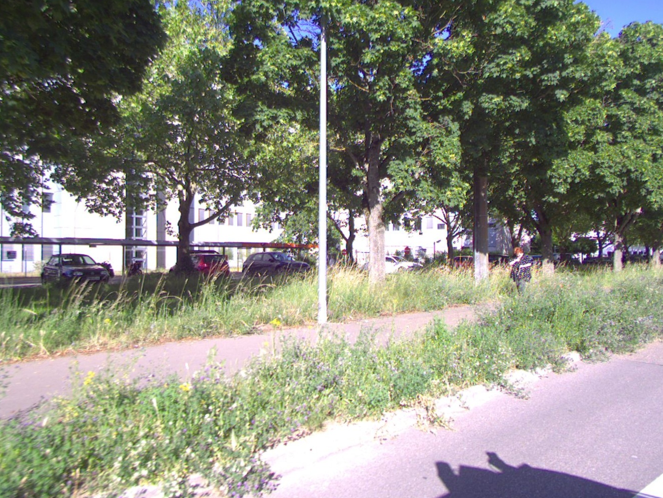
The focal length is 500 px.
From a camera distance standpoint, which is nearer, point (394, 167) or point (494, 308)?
point (494, 308)

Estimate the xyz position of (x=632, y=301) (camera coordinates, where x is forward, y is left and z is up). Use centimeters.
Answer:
(932, -523, -88)

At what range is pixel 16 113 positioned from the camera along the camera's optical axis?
261 inches

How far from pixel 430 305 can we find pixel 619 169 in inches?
386

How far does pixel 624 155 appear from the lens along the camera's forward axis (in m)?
17.5

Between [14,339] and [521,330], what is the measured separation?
6.84 meters

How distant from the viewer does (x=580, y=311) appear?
8.45 m

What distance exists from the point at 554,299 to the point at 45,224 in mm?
47101

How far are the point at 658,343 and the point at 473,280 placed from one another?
678 cm

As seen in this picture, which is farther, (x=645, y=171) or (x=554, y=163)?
(x=645, y=171)

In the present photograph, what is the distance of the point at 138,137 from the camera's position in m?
16.9

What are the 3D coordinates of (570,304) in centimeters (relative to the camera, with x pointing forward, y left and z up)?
(866, -391, -88)

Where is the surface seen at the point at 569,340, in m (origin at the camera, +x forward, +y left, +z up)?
(7.76, -3.48, -1.30)

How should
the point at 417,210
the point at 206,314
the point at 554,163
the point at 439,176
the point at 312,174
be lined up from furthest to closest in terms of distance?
the point at 417,210 > the point at 312,174 > the point at 554,163 > the point at 439,176 > the point at 206,314

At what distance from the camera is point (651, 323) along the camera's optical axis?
8805 millimetres

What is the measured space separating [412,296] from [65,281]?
42.0 ft

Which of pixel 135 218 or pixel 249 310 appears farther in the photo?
pixel 135 218

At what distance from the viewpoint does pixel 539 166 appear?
50.2 ft

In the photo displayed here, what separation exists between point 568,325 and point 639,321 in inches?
48.3

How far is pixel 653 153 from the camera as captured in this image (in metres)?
18.1

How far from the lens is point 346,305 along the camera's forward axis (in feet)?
35.2

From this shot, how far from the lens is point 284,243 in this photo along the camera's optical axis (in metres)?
41.7

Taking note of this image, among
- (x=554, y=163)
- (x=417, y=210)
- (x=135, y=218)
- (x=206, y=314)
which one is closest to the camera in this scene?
(x=206, y=314)
